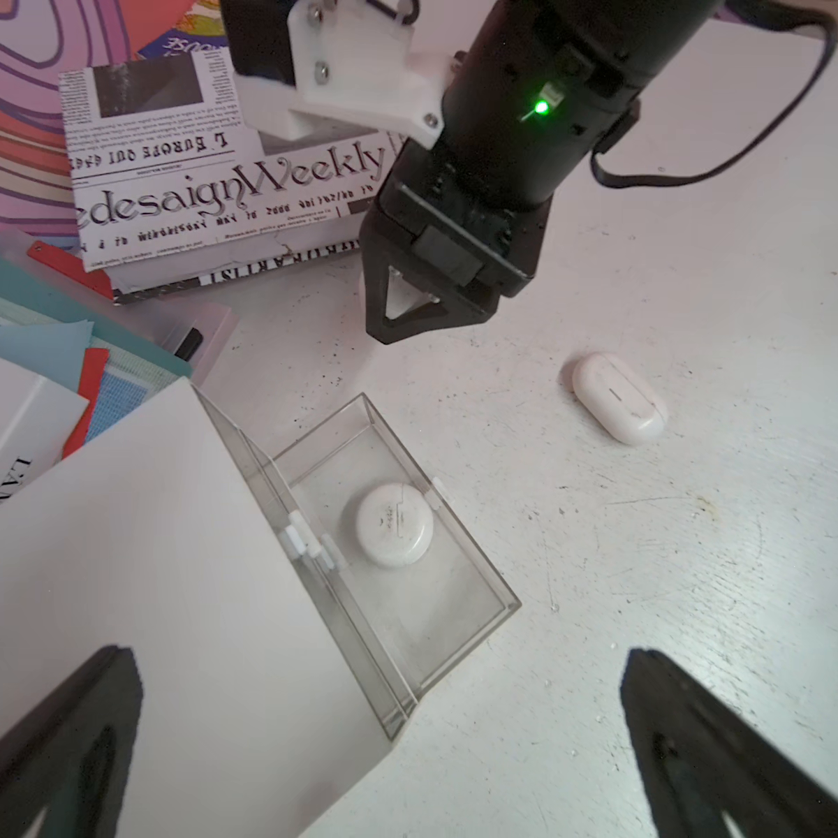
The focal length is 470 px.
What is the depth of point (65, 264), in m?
0.390
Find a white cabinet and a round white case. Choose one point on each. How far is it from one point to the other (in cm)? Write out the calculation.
White cabinet: pixel (55, 617), depth ≈ 16.7 cm
Round white case: pixel (392, 526), depth ≈ 29.2 cm
Difference across the image ≈ 11.8 cm
Depth difference = 29.2 - 16.7 = 12.5 cm
Distance = √(difference across the image² + depth difference²) = √(11.8² + 12.5²) = 17.2 cm
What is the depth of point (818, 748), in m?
0.243
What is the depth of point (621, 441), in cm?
31.2
